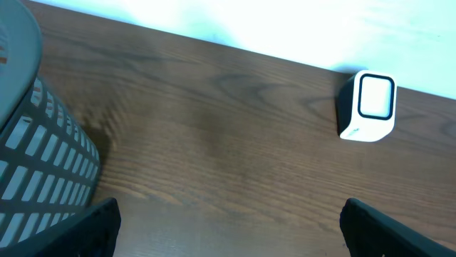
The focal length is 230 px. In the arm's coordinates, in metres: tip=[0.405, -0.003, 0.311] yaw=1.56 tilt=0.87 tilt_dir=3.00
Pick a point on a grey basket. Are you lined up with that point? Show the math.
Grey basket: at (50, 157)
Spot straight below the gripper: (198, 222)
Offset right in the image: about -0.157 m
Offset up in the image: about 0.053 m
Image right, in the arm's axes = (cos(yaw), sin(yaw)) = (cos(1.56), sin(1.56)) = (0.011, 1.000)
Image up, in the arm's axes = (-sin(yaw), cos(yaw)) = (-1.000, 0.011)
Move = offset right * image right + offset up * image up = -0.157 * (0.011, 1.000) + 0.053 * (-1.000, 0.011) = (-0.055, -0.156) m
Goal = tip + move = (0.405, -0.003) + (-0.055, -0.156) = (0.350, -0.159) m
Length of the move = sqrt((-0.055)^2 + (-0.156)^2) = 0.165 m
Lined up (within 0.02 m)? 0.165 >= 0.02, so no
